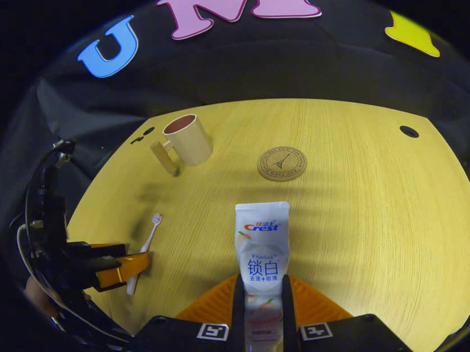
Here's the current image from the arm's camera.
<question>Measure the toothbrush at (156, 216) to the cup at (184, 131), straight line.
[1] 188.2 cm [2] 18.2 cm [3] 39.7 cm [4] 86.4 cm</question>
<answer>2</answer>
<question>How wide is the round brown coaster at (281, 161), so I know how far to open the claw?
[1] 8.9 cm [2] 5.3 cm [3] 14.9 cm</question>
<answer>1</answer>
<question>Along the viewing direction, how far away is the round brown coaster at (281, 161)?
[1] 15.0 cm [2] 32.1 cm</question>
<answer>2</answer>
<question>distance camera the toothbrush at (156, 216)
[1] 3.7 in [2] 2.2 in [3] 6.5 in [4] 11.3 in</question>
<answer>4</answer>
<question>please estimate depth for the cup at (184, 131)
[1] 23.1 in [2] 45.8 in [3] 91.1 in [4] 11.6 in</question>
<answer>4</answer>
